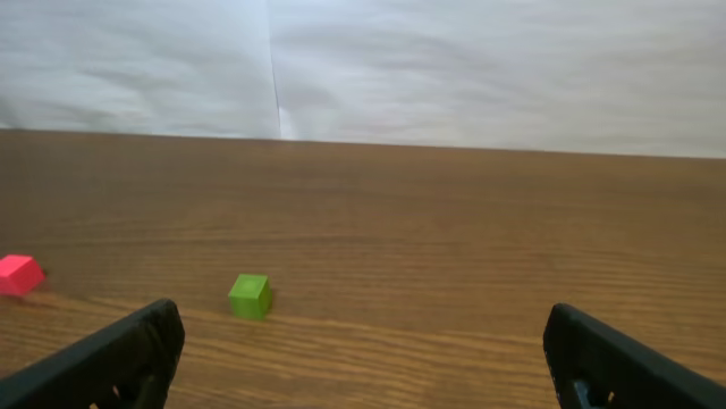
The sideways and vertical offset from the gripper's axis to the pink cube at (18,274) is 0.322m to the left and 0.143m down.
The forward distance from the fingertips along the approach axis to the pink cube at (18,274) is 0.194m.
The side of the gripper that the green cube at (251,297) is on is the left.
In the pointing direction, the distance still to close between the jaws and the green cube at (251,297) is 0.158m.
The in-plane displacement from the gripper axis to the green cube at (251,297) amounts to 0.093m to the left and 0.134m down.
